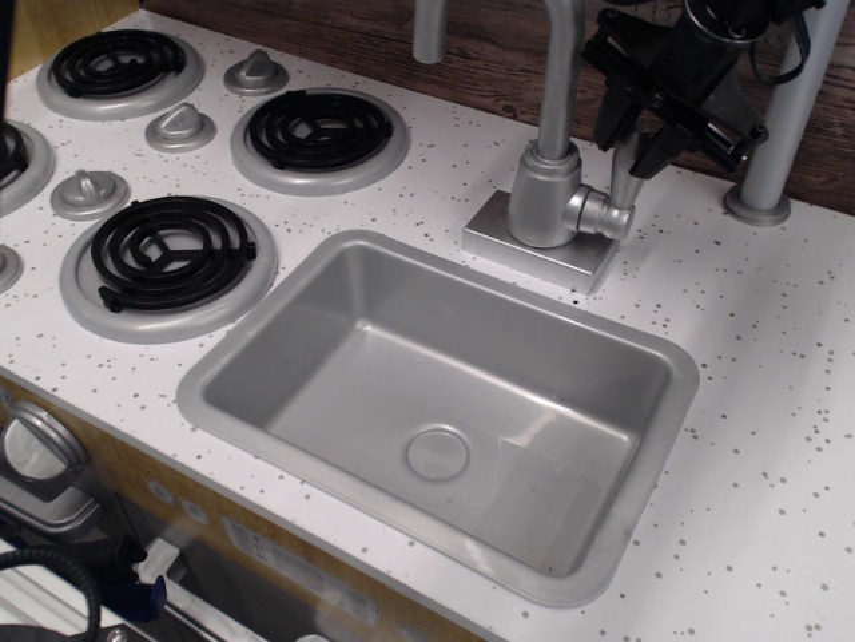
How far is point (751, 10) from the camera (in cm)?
34.1
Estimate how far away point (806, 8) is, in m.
0.353
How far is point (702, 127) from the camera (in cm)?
40.9
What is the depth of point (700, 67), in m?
0.379
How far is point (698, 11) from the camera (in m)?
0.356
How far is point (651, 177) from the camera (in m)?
0.446
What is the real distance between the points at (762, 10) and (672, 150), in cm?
8.7
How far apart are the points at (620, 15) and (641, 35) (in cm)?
1.5
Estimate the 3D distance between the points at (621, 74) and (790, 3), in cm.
9.3
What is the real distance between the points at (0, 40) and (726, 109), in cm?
35.1
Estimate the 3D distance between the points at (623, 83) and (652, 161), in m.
0.047
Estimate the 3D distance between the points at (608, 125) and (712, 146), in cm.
5.7
